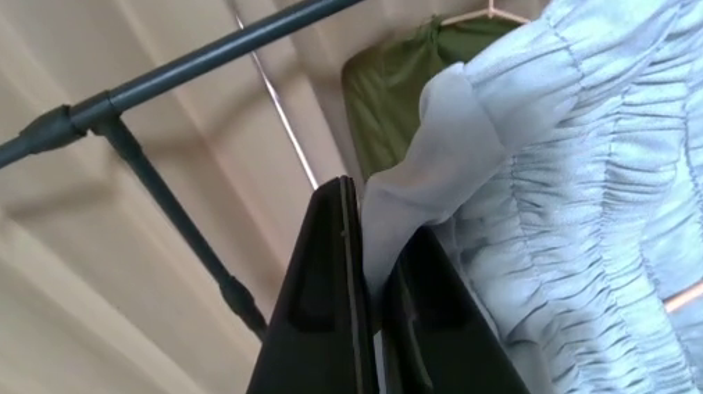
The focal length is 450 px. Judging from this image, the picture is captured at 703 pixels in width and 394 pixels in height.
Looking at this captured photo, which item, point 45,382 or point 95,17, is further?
point 45,382

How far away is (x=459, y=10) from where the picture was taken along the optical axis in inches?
27.56

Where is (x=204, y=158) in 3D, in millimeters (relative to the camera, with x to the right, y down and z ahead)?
(-237, -61, 724)

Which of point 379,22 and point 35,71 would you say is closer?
point 35,71

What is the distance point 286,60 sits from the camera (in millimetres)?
618

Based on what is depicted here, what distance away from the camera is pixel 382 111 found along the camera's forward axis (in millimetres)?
692

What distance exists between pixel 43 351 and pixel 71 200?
0.35 meters

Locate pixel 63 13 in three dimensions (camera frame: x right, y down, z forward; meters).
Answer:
(-0.345, -0.220, 0.530)

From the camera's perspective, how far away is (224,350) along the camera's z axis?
0.97 m

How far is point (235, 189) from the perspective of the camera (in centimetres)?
77.9

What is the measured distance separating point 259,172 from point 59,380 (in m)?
0.58

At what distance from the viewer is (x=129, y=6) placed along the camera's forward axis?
0.58 metres

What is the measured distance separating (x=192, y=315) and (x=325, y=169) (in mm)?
415

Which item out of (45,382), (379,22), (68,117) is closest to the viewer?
(68,117)

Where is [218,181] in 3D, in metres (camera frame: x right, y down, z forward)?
(-0.224, -0.027, 0.755)

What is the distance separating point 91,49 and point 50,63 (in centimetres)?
5.1

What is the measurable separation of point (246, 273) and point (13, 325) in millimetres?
407

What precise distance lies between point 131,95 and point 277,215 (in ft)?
1.35

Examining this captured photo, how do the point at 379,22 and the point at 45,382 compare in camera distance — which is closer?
the point at 379,22

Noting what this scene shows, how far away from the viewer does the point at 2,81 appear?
0.54 meters

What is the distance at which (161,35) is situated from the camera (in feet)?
1.98

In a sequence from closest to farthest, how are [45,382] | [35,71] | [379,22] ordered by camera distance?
[35,71] < [379,22] < [45,382]

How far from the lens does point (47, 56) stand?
52.7cm
